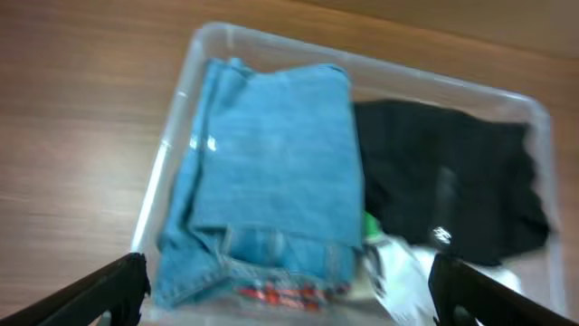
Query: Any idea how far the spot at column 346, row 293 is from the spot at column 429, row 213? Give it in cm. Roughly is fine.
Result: 12cm
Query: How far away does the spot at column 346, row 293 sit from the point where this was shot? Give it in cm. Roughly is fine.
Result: 31cm
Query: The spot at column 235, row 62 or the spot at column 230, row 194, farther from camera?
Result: the spot at column 235, row 62
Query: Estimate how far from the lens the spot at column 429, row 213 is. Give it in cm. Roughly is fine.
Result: 29cm
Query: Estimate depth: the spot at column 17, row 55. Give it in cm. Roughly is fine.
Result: 40cm
